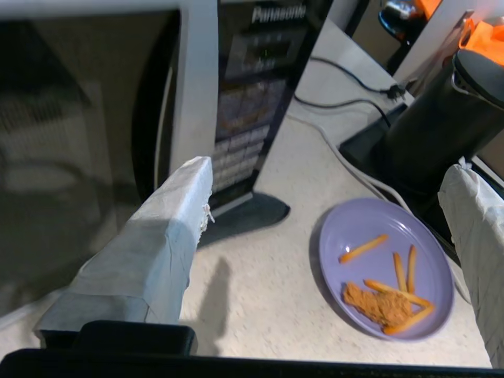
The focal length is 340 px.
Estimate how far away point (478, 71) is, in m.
0.418
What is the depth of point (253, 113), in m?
0.262
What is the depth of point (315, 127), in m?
0.570
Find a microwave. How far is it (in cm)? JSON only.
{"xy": [115, 88], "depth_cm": 17.5}
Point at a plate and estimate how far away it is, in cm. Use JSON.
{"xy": [364, 218], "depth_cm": 47.3}
